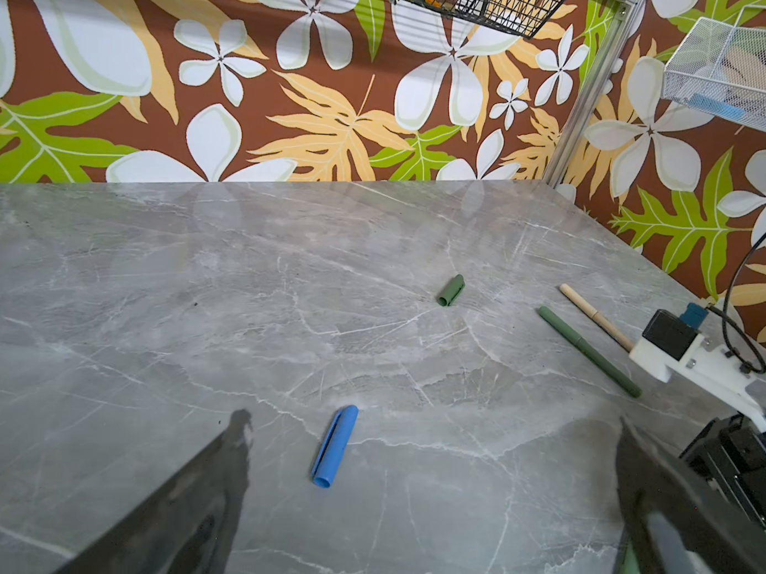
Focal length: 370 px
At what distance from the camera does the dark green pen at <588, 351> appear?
44.6 centimeters
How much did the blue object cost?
I can't tell its cost from a photo.
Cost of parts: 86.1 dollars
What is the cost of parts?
86.1 dollars
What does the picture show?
A grey marbled tabletop with a blue piece, a small green piece and two thin sticks on it, with gripper fingers at the edges and a floral-patterned wall behind.
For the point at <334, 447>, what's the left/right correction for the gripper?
Left 6.9 centimeters
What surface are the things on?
A grey marble-patterned tabletop.
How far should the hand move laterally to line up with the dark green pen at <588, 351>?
Right 19.4 centimeters
